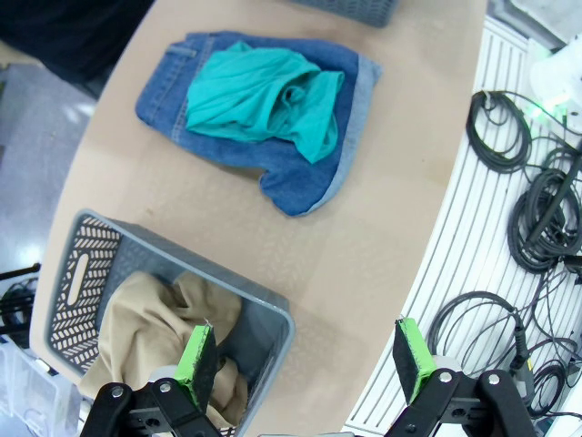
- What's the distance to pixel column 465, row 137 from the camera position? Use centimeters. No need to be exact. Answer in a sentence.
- The distance from the camera to pixel column 465, row 137 is 61 cm.
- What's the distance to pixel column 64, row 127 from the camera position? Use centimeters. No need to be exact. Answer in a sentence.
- The distance from the camera to pixel column 64, row 127 is 138 cm.
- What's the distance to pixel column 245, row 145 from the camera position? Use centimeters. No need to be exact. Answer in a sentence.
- The distance from the camera to pixel column 245, row 145 is 43 cm.
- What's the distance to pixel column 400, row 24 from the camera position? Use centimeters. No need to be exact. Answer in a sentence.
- The distance from the camera to pixel column 400, row 24 is 47 cm.
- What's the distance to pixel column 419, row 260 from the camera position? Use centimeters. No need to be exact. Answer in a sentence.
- The distance from the camera to pixel column 419, row 260 is 46 cm.
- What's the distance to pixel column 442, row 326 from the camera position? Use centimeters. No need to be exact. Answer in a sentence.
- The distance from the camera to pixel column 442, row 326 is 59 cm.
